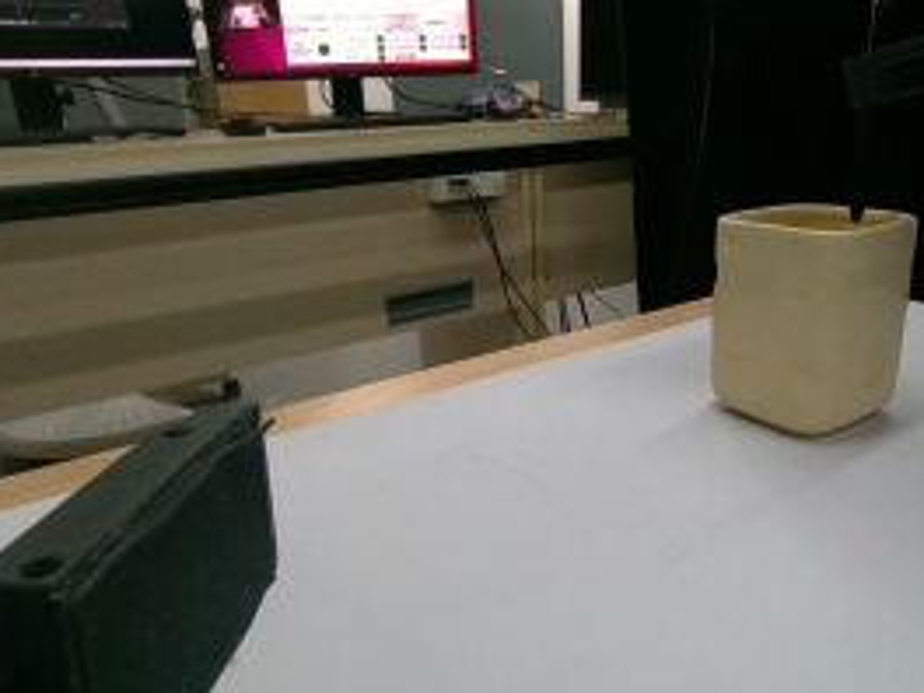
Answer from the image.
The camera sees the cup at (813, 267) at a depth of 366 mm.
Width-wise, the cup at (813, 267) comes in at 96 mm.
